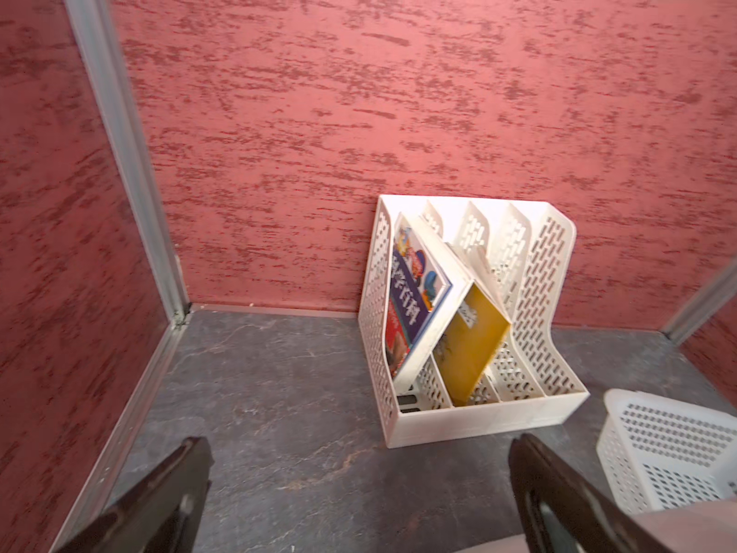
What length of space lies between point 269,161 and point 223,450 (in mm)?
414

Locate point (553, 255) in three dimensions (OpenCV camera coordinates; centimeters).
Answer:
(33.4, -3.6, 57.1)

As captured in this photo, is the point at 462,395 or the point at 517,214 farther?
the point at 517,214

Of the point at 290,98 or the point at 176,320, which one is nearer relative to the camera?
the point at 290,98

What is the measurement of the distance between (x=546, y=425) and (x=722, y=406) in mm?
423

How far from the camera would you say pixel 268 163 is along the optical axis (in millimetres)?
499

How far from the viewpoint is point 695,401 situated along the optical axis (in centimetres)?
64.9

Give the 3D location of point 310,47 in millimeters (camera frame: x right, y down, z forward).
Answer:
(-78, -288, 411)

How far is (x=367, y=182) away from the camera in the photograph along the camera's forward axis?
1.739 ft

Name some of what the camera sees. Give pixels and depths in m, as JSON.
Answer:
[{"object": "blue-and-red book", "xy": [414, 297], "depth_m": 0.461}, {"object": "slotted file rack", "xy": [486, 429], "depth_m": 0.505}, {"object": "yellow booklet", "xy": [467, 354], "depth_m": 0.461}]

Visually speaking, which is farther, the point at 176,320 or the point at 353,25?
the point at 176,320

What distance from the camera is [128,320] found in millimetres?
494

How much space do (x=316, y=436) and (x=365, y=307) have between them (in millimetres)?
230

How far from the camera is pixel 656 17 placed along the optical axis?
42.2 centimetres

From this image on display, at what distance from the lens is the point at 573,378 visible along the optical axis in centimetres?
53.4

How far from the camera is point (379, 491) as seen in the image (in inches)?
17.21

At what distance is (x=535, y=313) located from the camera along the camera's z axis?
61.3 cm

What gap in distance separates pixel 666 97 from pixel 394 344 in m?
0.55
